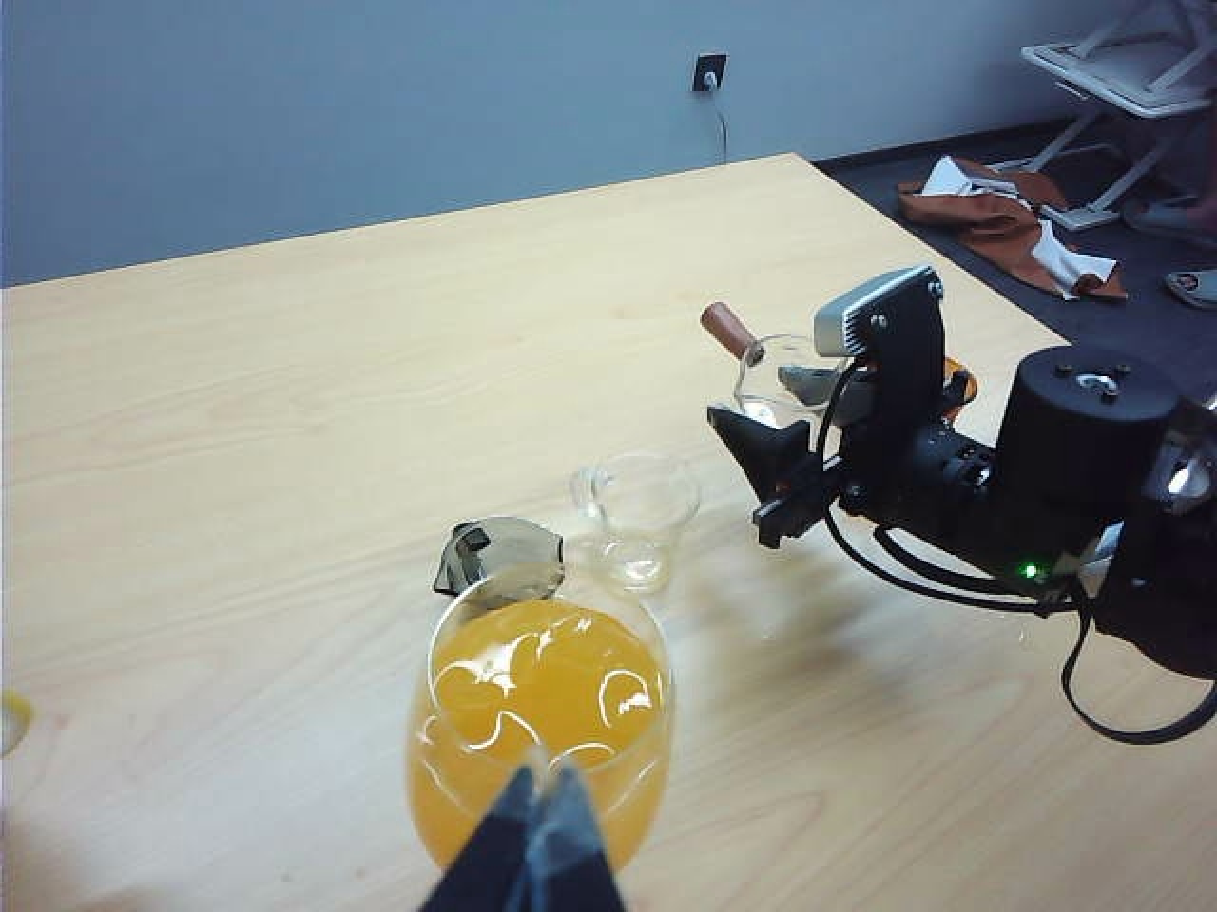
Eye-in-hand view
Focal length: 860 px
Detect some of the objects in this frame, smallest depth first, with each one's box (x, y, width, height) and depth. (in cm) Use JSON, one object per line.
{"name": "clear glass cup", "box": [407, 564, 268, 306], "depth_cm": 21.6}
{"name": "yellow round object", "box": [2, 690, 30, 66], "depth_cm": 30.1}
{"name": "clear glass cup", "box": [734, 334, 110, 94], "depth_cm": 47.1}
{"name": "brown wooden handle", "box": [700, 302, 57, 57], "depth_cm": 52.0}
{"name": "clear glass cup", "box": [570, 452, 130, 141], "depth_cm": 54.5}
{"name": "black power outlet", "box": [692, 53, 36, 38], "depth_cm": 227.0}
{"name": "white folding stool", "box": [993, 0, 224, 230], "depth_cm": 265.2}
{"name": "brown cloth", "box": [898, 158, 230, 142], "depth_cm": 269.2}
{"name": "gray shoe", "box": [1122, 201, 95, 48], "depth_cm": 288.8}

